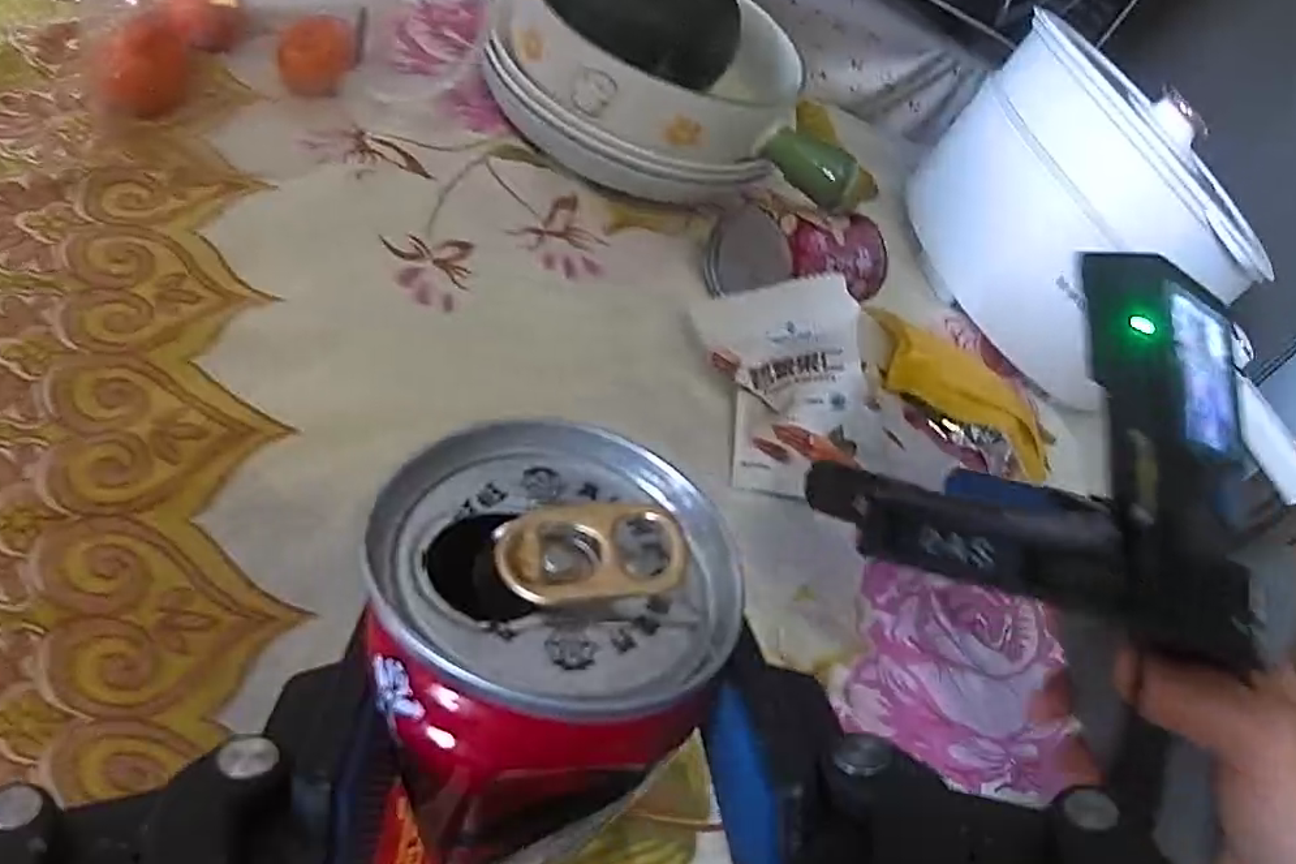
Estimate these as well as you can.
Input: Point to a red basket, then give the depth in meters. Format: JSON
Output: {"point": null, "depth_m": null}
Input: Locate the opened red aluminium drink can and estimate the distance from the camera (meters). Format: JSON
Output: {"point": [547, 628], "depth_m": 0.089}
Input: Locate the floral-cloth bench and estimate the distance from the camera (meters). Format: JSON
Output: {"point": [91, 394], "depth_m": 0.224}
